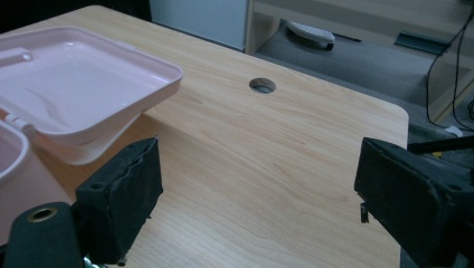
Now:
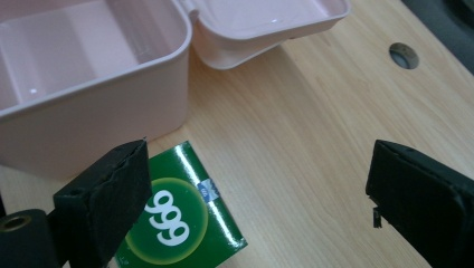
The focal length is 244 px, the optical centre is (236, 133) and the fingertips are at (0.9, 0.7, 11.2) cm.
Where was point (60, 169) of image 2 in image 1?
out of view
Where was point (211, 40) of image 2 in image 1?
[63, 142]
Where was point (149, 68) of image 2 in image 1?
out of view
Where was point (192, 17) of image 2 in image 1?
[27, 131]
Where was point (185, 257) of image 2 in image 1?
out of view
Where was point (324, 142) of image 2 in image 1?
[230, 178]
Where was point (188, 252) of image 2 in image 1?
out of view
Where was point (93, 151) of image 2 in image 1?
out of view
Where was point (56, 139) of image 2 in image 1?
out of view
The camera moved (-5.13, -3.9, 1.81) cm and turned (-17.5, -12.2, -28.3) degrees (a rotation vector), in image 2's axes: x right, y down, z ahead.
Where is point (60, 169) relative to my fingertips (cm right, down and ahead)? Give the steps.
Match in image 1: out of view, so can't triangulate
Estimated depth ≈ 20.7 cm
Right of the camera ≈ -15.1 cm
Down from the camera ≈ 3.1 cm
From the fingertips = (right, down, depth) − fingertips = (-15.1, 3.1, 20.7) − (0.9, 0.7, 11.2) = (-16.0, 2.4, 9.5) cm
Between the fingers? no
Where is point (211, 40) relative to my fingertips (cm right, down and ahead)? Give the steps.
Match in image 1: (63, 142)
Lens distortion: small
Without the rotation = (63, 142) rotated by (17.5, 12.2, 28.3) degrees = (153, 2)
Parallax in x = 153 − 211 = -58 px
Pixels from centre = 153 − 236 = -83 px
Depth = (focal length × move right − pixels from centre × move ahead) / parallax = (244 × (-5.13) − (-83) × 1.81) / (-58) = (-1251.72 − (-150.23)) / (-58) = -1101.49 / (-58) = 19.0 cm
Right of the camera = (x − centre x) × depth / focal length = (211 − 236) × 19.0 / 244 = -1.9 cm
Down from the camera = (y − centre y) × depth / focal length = (40 − 133) × 19.0 / 244 = -7.2 cm
From the fingertips = (right, down, depth) − fingertips = (-1.9, -7.2, 19.0) − (0.9, 0.7, 11.2) = (-2.8, -7.9, 7.8) cm
Between the fingers? no
